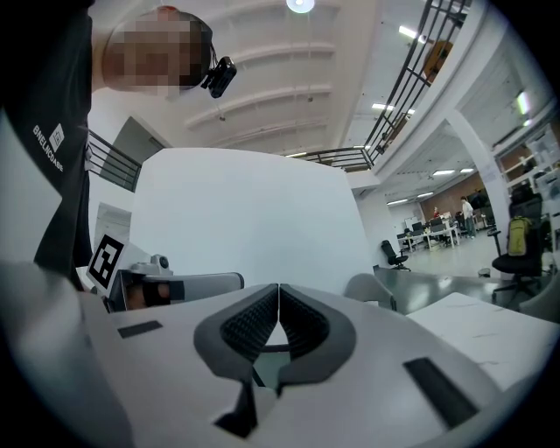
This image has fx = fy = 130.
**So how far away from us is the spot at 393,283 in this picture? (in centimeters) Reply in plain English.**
The spot at 393,283 sits 221.6 centimeters from the camera.

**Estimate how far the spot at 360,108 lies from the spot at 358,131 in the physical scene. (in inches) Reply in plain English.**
In the real scene, the spot at 358,131 and the spot at 360,108 are separated by 51.5 inches, point to point.

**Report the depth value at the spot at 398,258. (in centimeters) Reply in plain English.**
From where the picture was taken, the spot at 398,258 is about 300.4 centimeters away.

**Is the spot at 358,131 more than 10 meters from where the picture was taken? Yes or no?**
no

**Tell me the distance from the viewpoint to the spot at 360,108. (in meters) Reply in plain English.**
The camera is separated from the spot at 360,108 by 3.624 meters.

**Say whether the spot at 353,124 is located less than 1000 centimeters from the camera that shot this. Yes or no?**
yes

